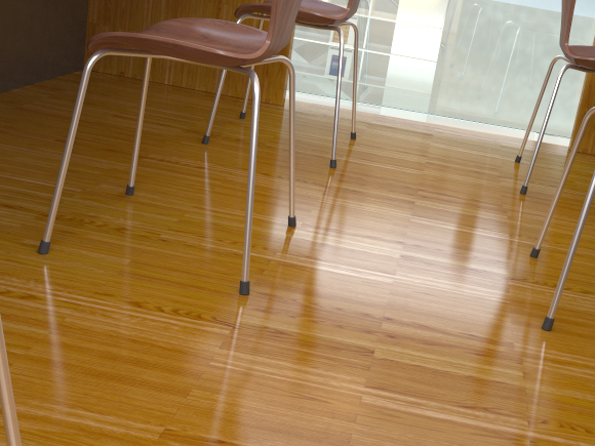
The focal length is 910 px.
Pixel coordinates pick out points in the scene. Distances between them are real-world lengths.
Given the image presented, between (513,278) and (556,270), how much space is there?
145mm

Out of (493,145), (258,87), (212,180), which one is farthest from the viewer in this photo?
(493,145)

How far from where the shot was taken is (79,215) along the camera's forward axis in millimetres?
1827

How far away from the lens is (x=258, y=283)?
1617mm

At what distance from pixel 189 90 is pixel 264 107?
28 cm

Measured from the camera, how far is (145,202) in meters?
1.96

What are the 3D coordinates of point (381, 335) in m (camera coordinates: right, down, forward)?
(0.14, 0.18, 1.47)

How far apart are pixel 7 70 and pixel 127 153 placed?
68 cm

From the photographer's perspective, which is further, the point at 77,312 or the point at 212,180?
the point at 212,180

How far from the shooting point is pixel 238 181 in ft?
7.26

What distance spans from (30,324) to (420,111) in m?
2.17

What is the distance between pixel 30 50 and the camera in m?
2.88

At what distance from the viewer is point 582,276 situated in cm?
190

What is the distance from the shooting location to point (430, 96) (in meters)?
3.26

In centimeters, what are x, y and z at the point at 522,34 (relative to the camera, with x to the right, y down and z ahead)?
(79, -67, 316)

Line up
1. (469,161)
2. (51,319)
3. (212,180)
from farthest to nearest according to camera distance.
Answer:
1. (469,161)
2. (212,180)
3. (51,319)

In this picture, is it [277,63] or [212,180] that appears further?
[277,63]

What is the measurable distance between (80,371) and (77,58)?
219cm

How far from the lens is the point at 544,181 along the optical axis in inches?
106

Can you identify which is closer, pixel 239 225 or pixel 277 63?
pixel 239 225

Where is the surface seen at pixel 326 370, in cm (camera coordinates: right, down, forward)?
(4, 22, 133)

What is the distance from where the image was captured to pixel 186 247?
1.74m

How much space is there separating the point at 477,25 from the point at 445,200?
109 cm
